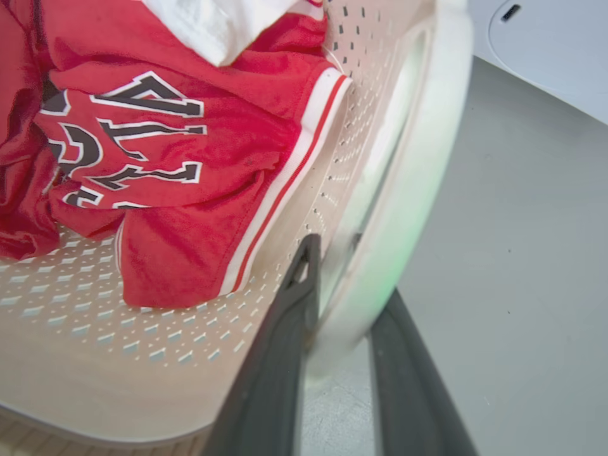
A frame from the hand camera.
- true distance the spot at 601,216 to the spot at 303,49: 264 mm
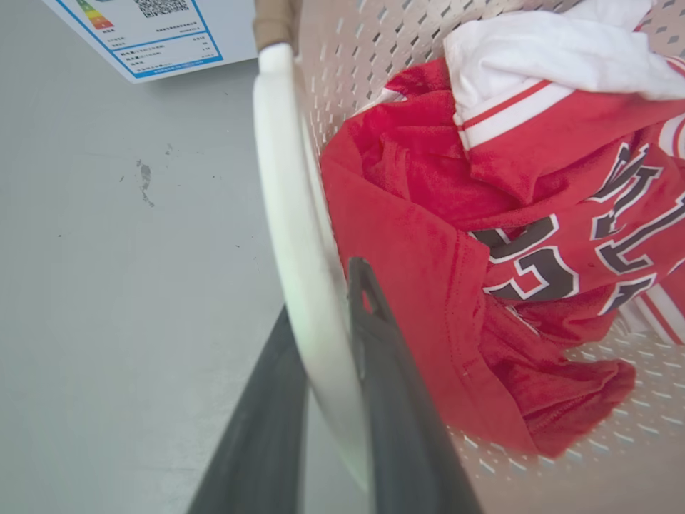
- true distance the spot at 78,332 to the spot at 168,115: 176 mm
